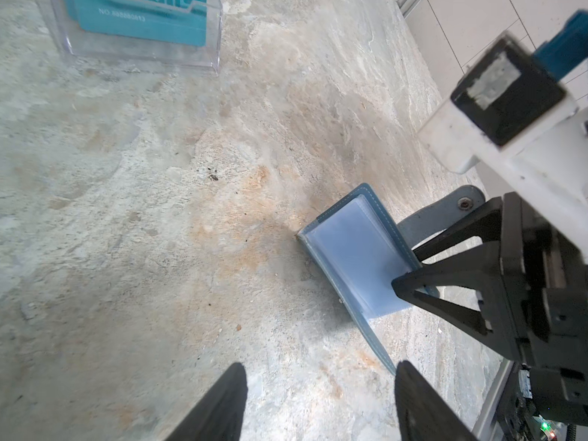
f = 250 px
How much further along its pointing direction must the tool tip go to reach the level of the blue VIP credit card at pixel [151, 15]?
Roughly 7.0 in.
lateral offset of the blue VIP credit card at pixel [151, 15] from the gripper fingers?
Left: 4.8 in.
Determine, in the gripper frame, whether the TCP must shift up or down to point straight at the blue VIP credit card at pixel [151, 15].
Up.
